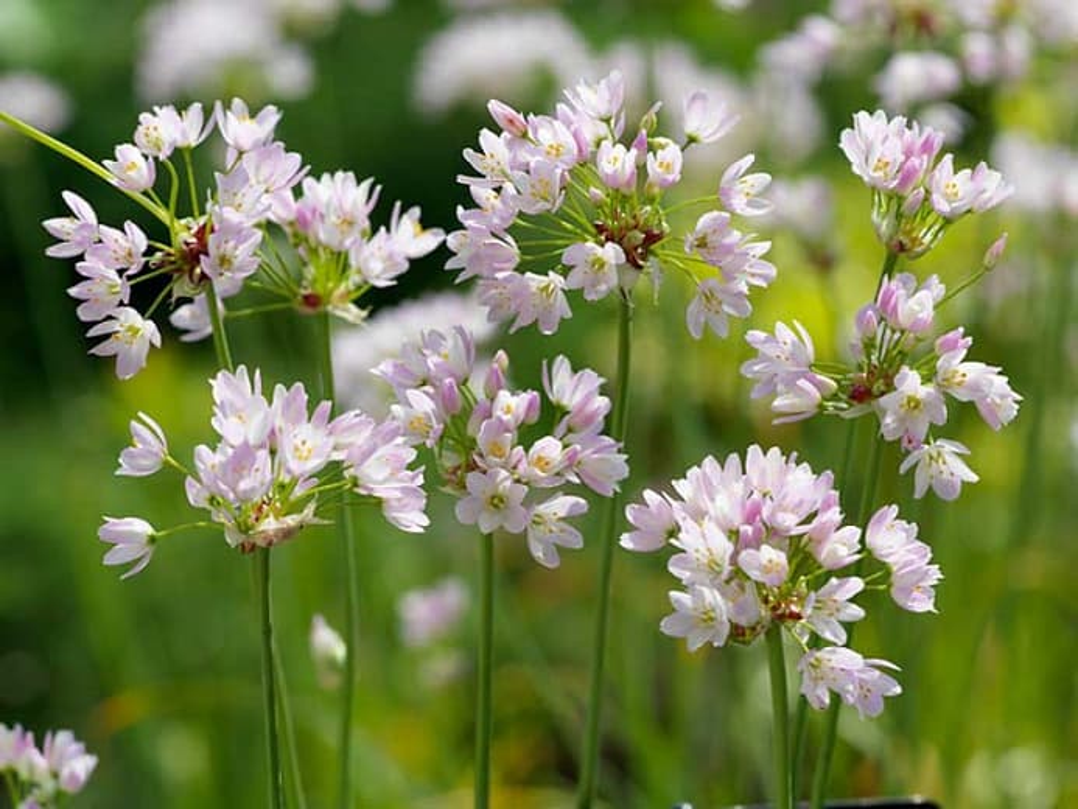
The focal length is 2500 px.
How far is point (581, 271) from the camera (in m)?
0.577
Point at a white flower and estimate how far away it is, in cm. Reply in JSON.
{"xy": [493, 501], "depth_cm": 57.1}
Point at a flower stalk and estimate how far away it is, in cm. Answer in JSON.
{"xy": [834, 708], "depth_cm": 60.4}
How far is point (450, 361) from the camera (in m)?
0.592
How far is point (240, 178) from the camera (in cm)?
58.6
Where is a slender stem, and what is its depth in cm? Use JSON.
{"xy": [864, 517], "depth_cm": 59.5}
